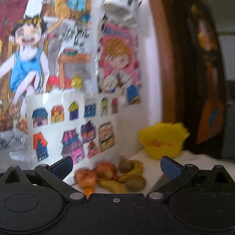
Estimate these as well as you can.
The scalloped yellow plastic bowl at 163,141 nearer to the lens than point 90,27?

no

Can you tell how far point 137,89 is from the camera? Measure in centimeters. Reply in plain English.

Looking through the camera, point 137,89 is about 61.5 cm away.

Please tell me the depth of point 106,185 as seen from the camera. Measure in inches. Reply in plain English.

The distance between the lens and point 106,185 is 14.5 in.

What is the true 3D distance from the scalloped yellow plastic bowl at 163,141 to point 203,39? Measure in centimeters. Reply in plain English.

A string stretched from the scalloped yellow plastic bowl at 163,141 to point 203,39 would measure 94.5 cm.

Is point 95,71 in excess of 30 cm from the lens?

yes

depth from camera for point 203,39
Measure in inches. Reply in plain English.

Looking through the camera, point 203,39 is about 32.4 in away.

